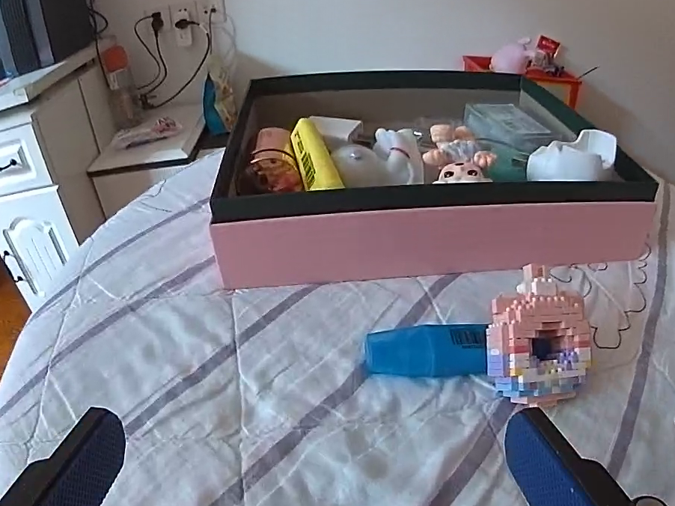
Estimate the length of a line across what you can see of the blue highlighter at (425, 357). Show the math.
True size ≈ 2.5 cm
Opposite edges: (425, 324), (426, 378)
Apparent size = √((426 - 425)² + (378 - 324)²) = 54 px
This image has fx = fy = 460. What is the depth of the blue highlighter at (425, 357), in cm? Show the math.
Depth = focal length · true size / apparent size = 460 · 2.5 / 54 = 21.3 cm
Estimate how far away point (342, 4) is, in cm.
120.2
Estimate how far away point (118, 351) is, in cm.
23.1
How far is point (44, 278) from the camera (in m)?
1.16
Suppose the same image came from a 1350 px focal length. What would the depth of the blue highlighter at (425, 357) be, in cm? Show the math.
Depth = focal length · true size / apparent size = 1350 · 2.5 / 54 = 62.5 cm
